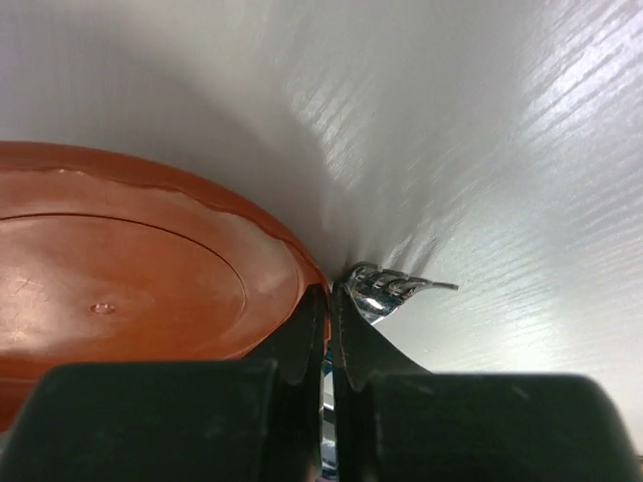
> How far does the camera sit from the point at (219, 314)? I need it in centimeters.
14.2 centimeters from the camera.
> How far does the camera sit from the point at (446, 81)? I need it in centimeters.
7.3 centimeters from the camera.
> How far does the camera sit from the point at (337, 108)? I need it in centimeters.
8.5 centimeters from the camera.
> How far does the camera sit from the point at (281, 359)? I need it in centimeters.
7.7 centimeters from the camera.
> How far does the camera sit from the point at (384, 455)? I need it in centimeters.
3.0 centimeters from the camera.
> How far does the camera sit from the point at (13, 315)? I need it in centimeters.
13.4 centimeters from the camera.
